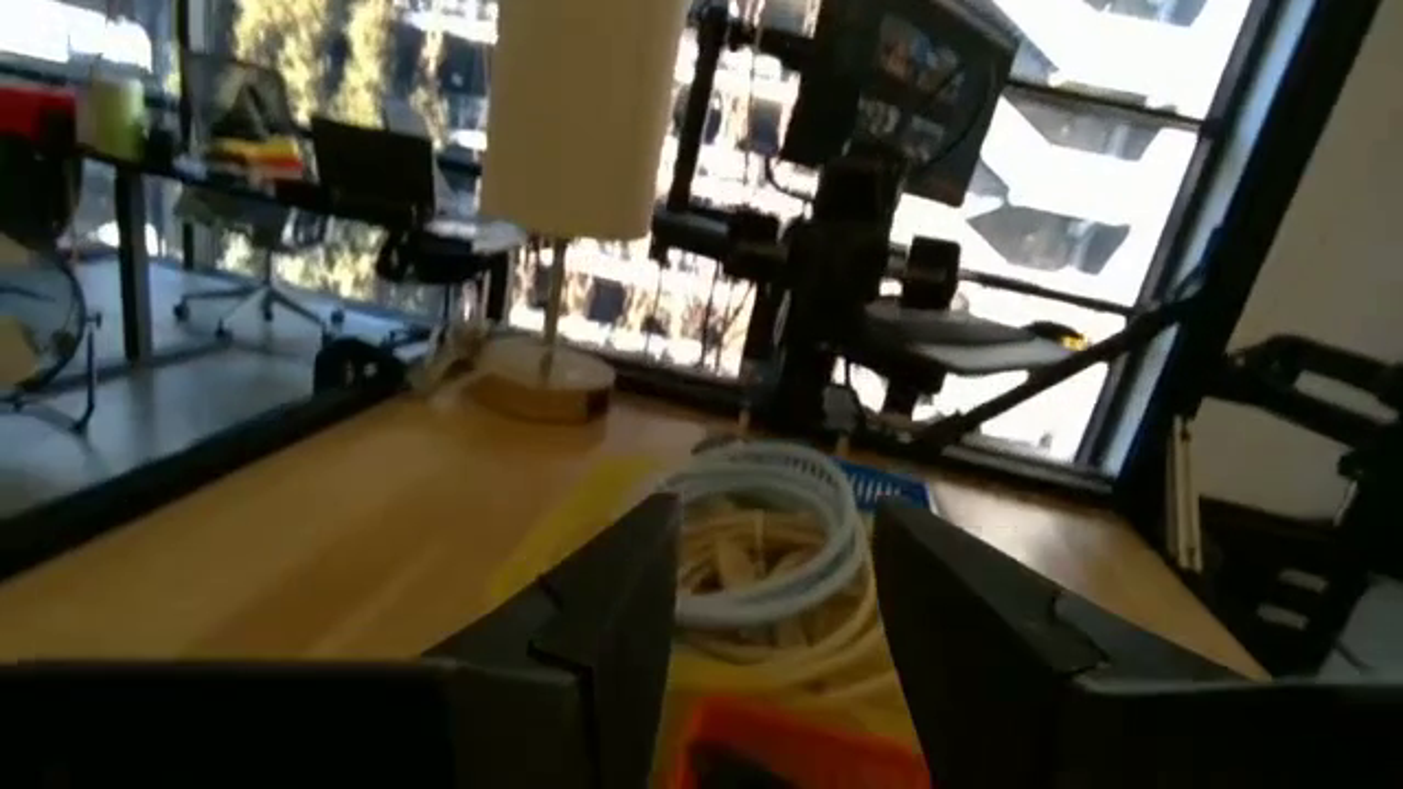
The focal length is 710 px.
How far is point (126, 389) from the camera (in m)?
2.385
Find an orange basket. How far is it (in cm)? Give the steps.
Location: (820, 757)
Edge pixels: (682, 742), (895, 742)
Apparent span = 895 − 682 = 213 px
True span ≈ 8.0 cm
Depth = focal length × true span / apparent span = 710 × 8.0 / 213 = 26.7 cm
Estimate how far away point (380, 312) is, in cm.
352.8
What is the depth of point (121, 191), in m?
2.363
